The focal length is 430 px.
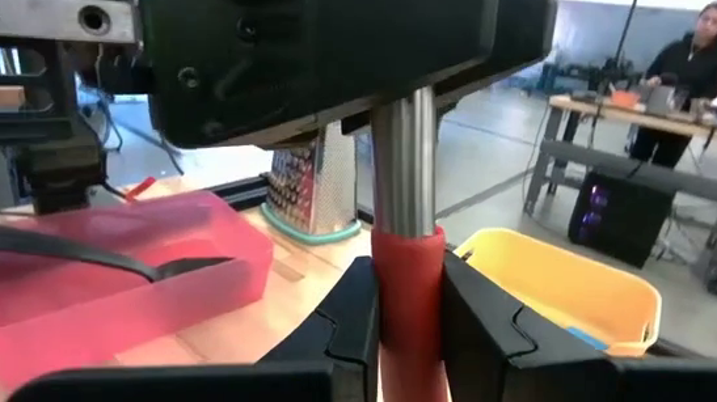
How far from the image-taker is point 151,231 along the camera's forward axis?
55.6 cm

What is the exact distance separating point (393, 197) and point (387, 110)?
0.059 feet

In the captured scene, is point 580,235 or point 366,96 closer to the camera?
point 366,96

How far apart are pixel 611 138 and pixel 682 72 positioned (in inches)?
24.43

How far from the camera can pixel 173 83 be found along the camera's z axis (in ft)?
0.339

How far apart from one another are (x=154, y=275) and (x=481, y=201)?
9.769 feet

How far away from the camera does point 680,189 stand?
93.47 inches

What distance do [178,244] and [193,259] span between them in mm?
67

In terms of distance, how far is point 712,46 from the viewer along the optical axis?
8.302ft

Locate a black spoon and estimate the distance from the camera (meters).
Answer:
(75, 253), 0.441 meters

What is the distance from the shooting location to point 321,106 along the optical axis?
0.092 meters

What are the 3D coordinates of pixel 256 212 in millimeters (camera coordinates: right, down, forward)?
(-164, 19, 694)

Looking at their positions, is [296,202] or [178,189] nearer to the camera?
[296,202]

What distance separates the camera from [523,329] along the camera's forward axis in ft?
0.221

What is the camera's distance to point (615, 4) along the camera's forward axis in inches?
151.89

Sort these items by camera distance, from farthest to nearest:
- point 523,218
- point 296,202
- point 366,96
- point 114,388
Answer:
point 523,218, point 296,202, point 366,96, point 114,388

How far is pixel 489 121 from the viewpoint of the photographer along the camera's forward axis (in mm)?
4900

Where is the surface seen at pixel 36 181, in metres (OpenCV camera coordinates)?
(-0.351, -0.021, 0.474)
